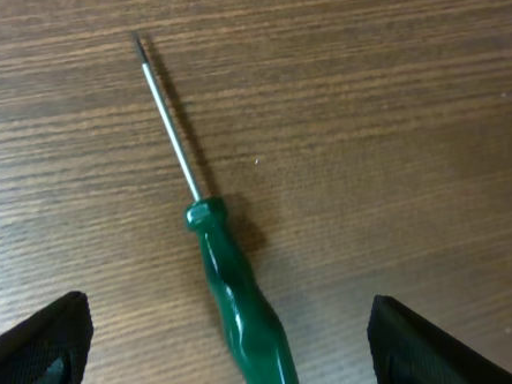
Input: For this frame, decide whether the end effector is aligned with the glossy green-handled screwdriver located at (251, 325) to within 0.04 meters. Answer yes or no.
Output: yes
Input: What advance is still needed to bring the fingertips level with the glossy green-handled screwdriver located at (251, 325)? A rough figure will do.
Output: 2 centimeters
